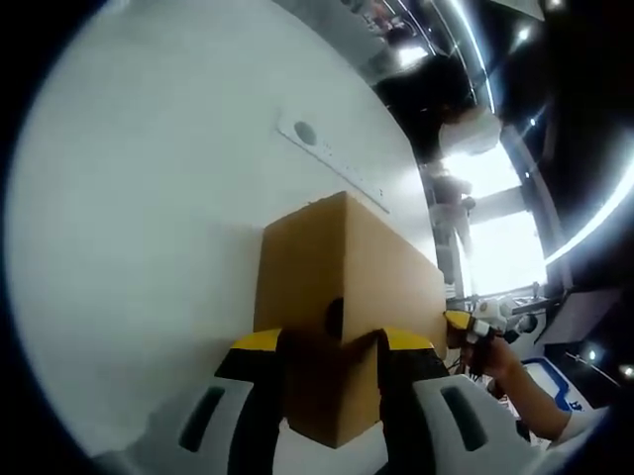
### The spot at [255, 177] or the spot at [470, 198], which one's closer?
the spot at [255, 177]

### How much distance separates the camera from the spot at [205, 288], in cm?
13.3cm

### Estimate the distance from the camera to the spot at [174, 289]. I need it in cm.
11.5cm

